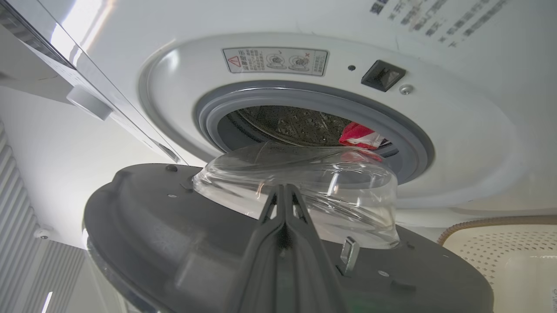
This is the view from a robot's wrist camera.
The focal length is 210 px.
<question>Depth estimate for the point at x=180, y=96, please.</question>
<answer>Estimated at 25.5 cm.</answer>
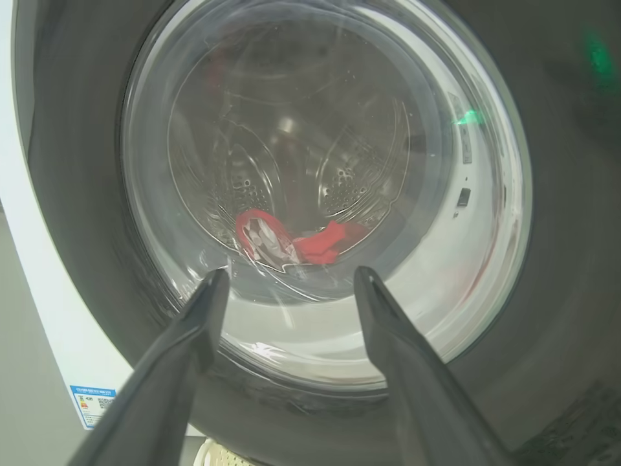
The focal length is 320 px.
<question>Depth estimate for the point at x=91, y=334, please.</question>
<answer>Estimated at 38.8 cm.</answer>
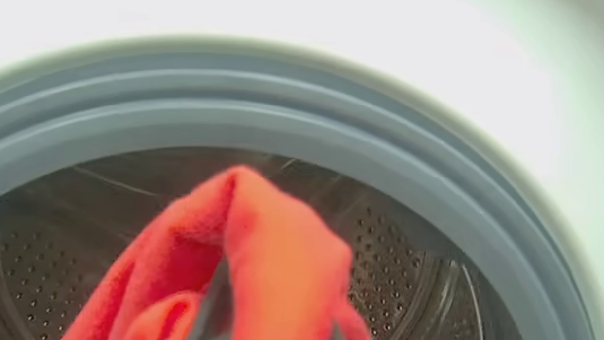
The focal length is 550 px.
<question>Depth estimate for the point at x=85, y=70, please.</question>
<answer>Estimated at 17.6 cm.</answer>
